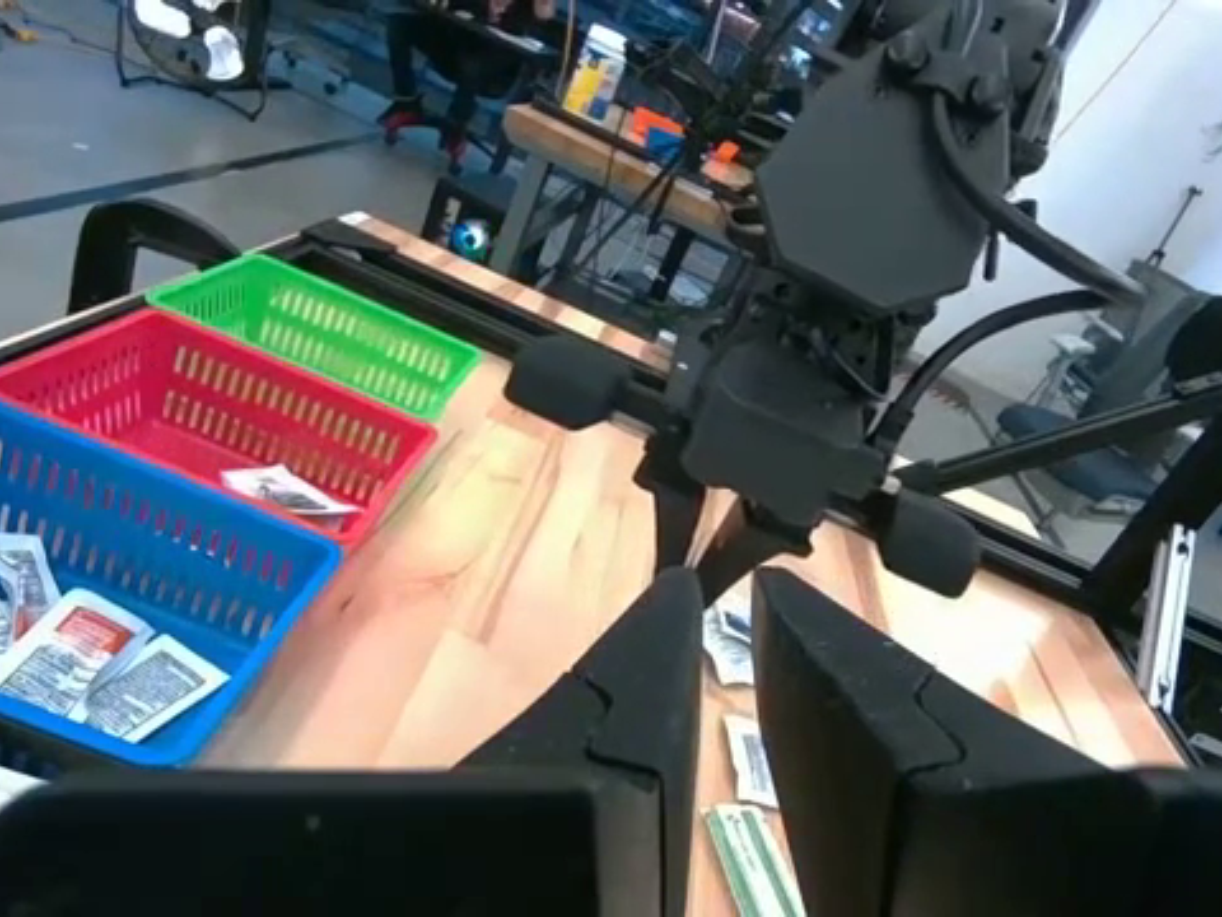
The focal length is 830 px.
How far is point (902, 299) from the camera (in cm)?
22.3
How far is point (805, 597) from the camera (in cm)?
9.4
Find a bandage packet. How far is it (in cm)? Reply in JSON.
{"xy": [85, 638], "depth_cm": 28.4}
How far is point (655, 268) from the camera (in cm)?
329.9
